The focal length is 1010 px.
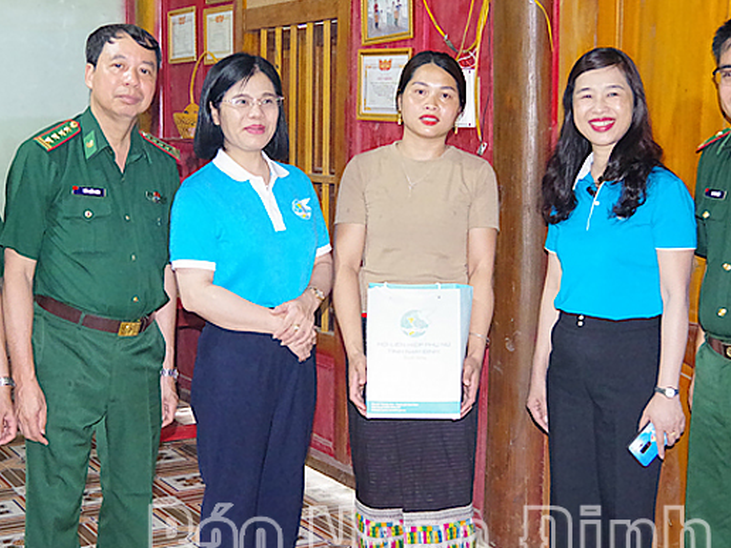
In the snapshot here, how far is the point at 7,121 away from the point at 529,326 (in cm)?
379

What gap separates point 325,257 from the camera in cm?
288

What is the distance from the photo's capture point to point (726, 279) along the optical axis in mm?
2374

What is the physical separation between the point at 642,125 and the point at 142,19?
4088mm

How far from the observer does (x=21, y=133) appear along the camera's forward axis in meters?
5.84

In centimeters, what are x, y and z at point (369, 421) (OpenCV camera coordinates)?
(1, 41, 280)

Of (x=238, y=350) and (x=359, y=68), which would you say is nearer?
(x=238, y=350)

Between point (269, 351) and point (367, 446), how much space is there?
39 centimetres

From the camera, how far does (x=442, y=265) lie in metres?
2.75

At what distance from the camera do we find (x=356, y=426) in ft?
9.35

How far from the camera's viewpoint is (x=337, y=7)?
4200 mm

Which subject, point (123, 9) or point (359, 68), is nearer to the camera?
point (359, 68)

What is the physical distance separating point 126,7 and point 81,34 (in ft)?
1.03

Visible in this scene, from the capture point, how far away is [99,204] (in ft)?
8.65

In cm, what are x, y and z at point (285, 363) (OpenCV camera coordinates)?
(-22, 24, 274)

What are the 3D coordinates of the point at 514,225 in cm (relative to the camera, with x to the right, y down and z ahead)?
(46, -15, 312)

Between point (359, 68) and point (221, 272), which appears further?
point (359, 68)

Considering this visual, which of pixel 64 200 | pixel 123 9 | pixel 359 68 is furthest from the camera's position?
pixel 123 9

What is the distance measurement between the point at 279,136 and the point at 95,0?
3.60 metres

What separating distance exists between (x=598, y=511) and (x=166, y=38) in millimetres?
4105

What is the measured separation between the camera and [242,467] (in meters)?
2.76

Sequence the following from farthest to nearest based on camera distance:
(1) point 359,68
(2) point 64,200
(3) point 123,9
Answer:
(3) point 123,9
(1) point 359,68
(2) point 64,200

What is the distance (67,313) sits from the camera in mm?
2625
